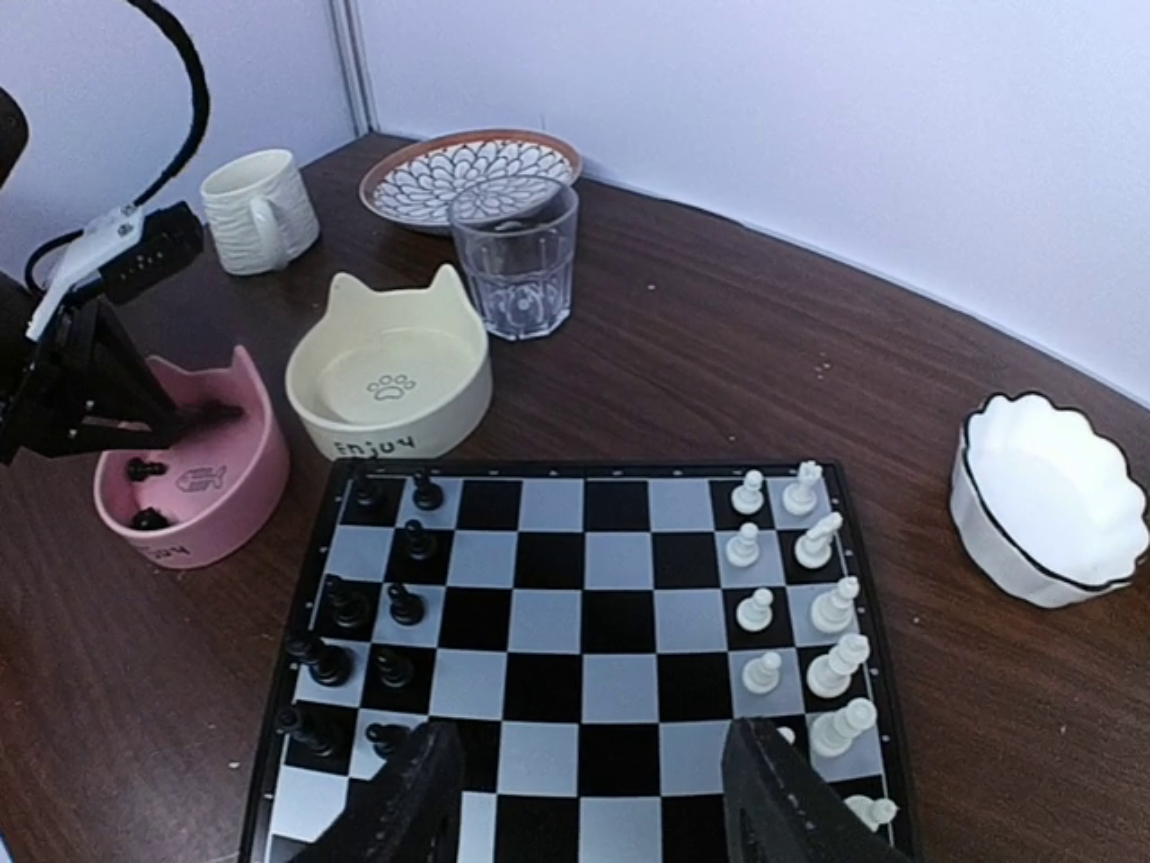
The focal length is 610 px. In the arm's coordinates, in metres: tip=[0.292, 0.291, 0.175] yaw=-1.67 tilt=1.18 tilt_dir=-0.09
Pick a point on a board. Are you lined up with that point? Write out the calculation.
Board: at (581, 646)
Spot straight below the gripper: (604, 834)
Gap right in the image ≈ -0.009 m
Gap up in the image ≈ 0.082 m
Image right, in the arm's axes = (cos(yaw), sin(yaw)) = (cos(-1.67), sin(-1.67)) = (-0.099, -0.995)
Image up, in the arm's axes = (-sin(yaw), cos(yaw)) = (0.995, -0.099)
Move = gap right * image right + gap up * image up = -0.009 * (-0.099, -0.995) + 0.082 * (0.995, -0.099) = (0.082, 0.001) m
Goal = tip + move = (0.292, 0.291) + (0.082, 0.001) = (0.374, 0.292) m
Length of the move = sqrt(0.082^2 + 0.001^2) = 0.082 m
Lined up (within 0.02 m)? 0.082 >= 0.02, so no
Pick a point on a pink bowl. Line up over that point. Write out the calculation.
Pink bowl: at (241, 484)
Spot straight below the gripper: (604, 834)
Gap right in the image ≈ -0.186 m
Gap up in the image ≈ 0.153 m
Image right, in the arm's axes = (cos(yaw), sin(yaw)) = (cos(-1.67), sin(-1.67)) = (-0.099, -0.995)
Image up, in the arm's axes = (-sin(yaw), cos(yaw)) = (0.995, -0.099)
Move = gap right * image right + gap up * image up = -0.186 * (-0.099, -0.995) + 0.153 * (0.995, -0.099) = (0.171, 0.170) m
Goal = tip + move = (0.292, 0.291) + (0.171, 0.170) = (0.463, 0.461) m
Length of the move = sqrt(0.171^2 + 0.170^2) = 0.241 m
Lined up already (within 0.02 m)? 0.241 >= 0.02, so no
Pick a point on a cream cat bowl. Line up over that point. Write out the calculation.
Cream cat bowl: at (389, 378)
Spot straight below the gripper: (604, 834)
Gap right in the image ≈ -0.131 m
Gap up in the image ≈ 0.260 m
Image right, in the arm's axes = (cos(yaw), sin(yaw)) = (cos(-1.67), sin(-1.67)) = (-0.099, -0.995)
Image up, in the arm's axes = (-sin(yaw), cos(yaw)) = (0.995, -0.099)
Move = gap right * image right + gap up * image up = -0.131 * (-0.099, -0.995) + 0.260 * (0.995, -0.099) = (0.272, 0.105) m
Goal = tip + move = (0.292, 0.291) + (0.272, 0.105) = (0.564, 0.396) m
Length of the move = sqrt(0.272^2 + 0.105^2) = 0.292 m
Lined up already (within 0.02 m)? 0.292 >= 0.02, so no
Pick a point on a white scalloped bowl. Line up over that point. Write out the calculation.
White scalloped bowl: at (1048, 507)
Spot straight below the gripper: (604, 834)
Gap right in the image ≈ 0.281 m
Gap up in the image ≈ 0.146 m
Image right, in the arm's axes = (cos(yaw), sin(yaw)) = (cos(-1.67), sin(-1.67)) = (-0.099, -0.995)
Image up, in the arm's axes = (-sin(yaw), cos(yaw)) = (0.995, -0.099)
Move = gap right * image right + gap up * image up = 0.281 * (-0.099, -0.995) + 0.146 * (0.995, -0.099) = (0.117, -0.294) m
Goal = tip + move = (0.292, 0.291) + (0.117, -0.294) = (0.409, -0.003) m
Length of the move = sqrt(0.117^2 + (-0.294)^2) = 0.316 m
Lined up already (within 0.02 m)? 0.316 >= 0.02, so no
